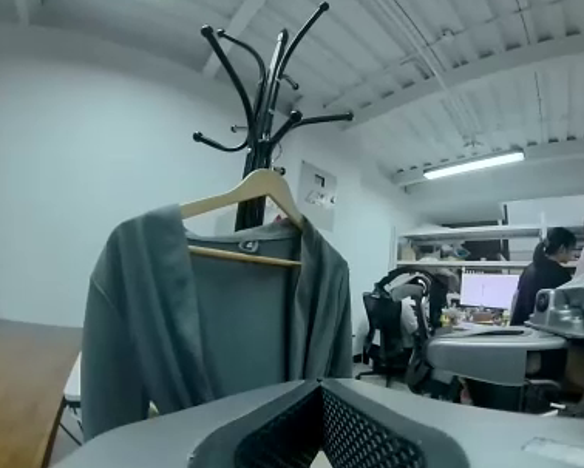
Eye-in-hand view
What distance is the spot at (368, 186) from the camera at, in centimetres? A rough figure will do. About 284 centimetres from the camera.
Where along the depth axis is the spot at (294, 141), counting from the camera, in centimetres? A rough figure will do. Around 205 centimetres.
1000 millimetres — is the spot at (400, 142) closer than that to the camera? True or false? False.
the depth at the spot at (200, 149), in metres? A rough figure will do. It's 1.73 metres away.
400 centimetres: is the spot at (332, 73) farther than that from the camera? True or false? False.
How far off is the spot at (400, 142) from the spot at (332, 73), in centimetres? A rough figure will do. That's roughly 125 centimetres.
